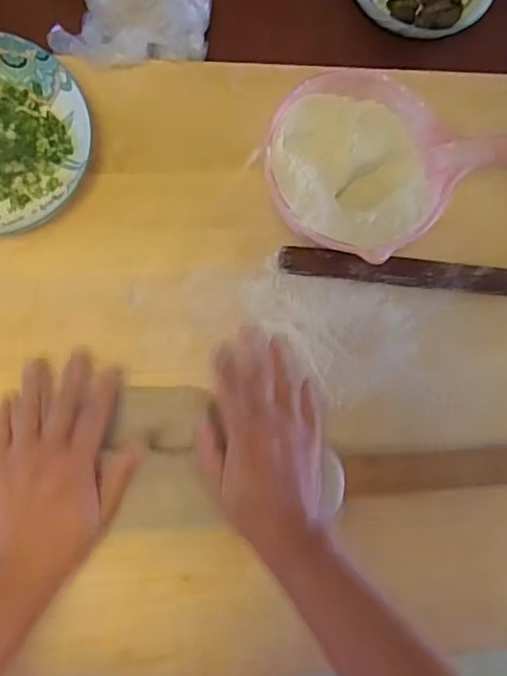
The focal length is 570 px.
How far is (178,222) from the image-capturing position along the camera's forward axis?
51.3cm

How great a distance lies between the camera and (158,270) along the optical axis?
1.656 feet

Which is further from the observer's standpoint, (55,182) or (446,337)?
(446,337)

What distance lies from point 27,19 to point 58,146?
15.5 centimetres

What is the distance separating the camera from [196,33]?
52.1cm

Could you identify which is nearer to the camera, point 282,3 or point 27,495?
point 27,495

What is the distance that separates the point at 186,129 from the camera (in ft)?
1.70

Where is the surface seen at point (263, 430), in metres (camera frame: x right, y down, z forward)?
(0.007, 0.069, 0.436)

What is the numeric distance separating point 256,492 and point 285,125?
29.2cm

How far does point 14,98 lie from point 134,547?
0.40 metres

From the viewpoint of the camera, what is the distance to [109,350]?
0.49m

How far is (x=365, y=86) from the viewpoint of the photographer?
477 millimetres

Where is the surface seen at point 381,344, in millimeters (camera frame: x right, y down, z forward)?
(119, 5, 543)

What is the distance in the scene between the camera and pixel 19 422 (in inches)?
16.65

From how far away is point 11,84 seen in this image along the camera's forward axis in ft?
1.59

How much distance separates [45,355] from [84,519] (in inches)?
6.18

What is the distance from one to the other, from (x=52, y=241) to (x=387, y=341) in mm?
319

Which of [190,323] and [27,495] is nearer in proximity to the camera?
[27,495]

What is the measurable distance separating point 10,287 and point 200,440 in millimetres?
214

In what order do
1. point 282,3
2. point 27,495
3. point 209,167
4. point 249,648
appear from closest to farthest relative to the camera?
point 27,495 < point 249,648 < point 209,167 < point 282,3

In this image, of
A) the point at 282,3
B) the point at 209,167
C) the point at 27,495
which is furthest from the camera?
the point at 282,3

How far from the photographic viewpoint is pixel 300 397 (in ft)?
1.56

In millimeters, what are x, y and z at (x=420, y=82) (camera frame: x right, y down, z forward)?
(170, -261, 580)
